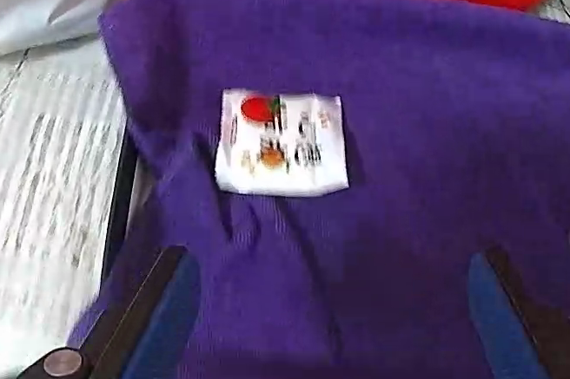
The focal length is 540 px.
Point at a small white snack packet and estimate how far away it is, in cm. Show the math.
Position in the image: (278, 142)
Endpoints: (220, 140), (344, 147)
Size in the image = √((344 − 220)² + (147 − 140)²) = 124 px
True size ≈ 6.0 cm
Depth = focal length × true size / size in the image = 540 × 6.0 / 124 = 26.1 cm
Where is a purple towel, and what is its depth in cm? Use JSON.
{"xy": [500, 127], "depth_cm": 29.4}
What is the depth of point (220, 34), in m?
0.28
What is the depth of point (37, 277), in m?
0.21
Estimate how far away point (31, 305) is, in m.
0.20
